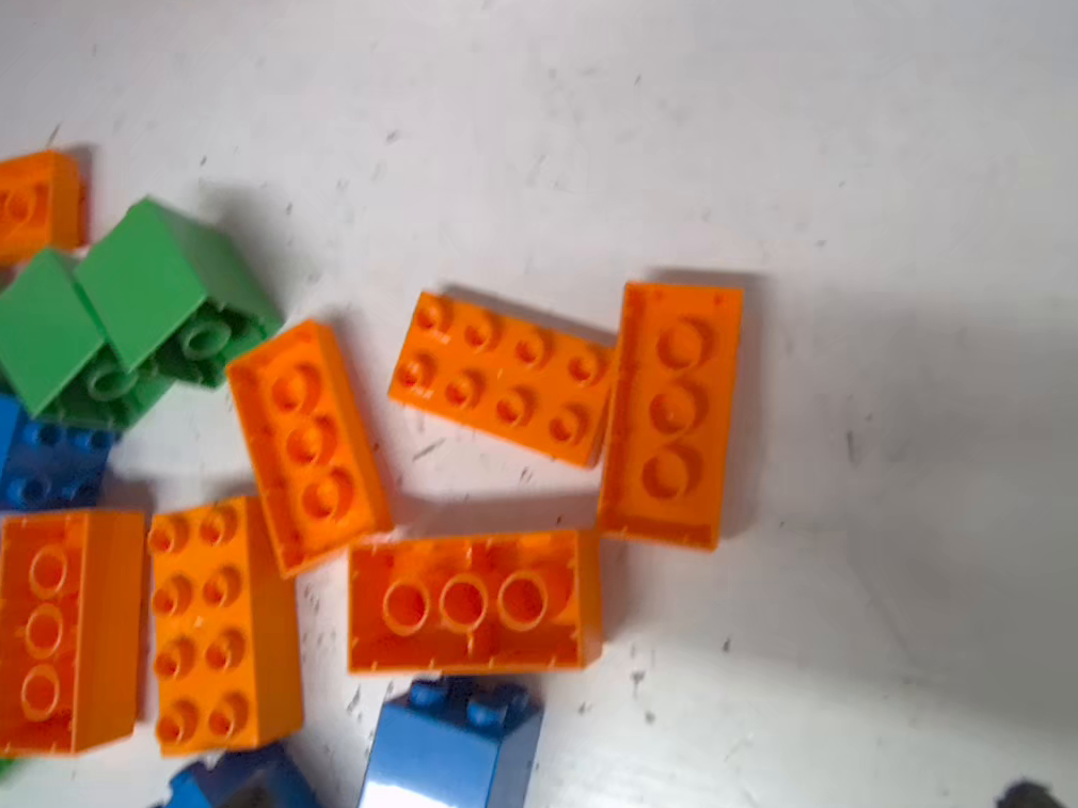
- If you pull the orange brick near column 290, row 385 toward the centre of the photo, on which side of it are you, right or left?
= right
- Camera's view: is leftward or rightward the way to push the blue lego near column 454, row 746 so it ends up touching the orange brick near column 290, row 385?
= leftward
